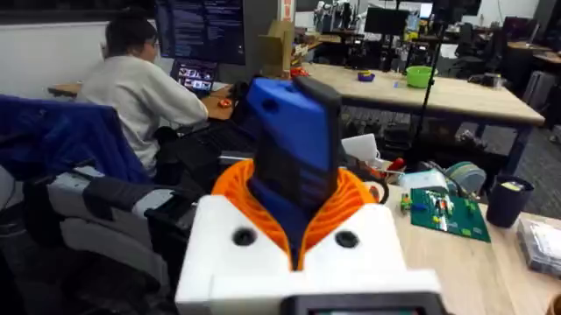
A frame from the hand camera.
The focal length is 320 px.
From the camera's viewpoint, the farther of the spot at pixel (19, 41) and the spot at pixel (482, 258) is the spot at pixel (19, 41).
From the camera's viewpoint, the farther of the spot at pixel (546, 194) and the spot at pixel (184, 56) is the spot at pixel (546, 194).
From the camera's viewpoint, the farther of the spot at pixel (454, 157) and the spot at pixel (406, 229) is the spot at pixel (454, 157).
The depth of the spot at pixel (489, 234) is 0.68m.
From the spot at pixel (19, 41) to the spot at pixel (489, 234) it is 2.31m.
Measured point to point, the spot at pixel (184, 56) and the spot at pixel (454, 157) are 1.69m apart.
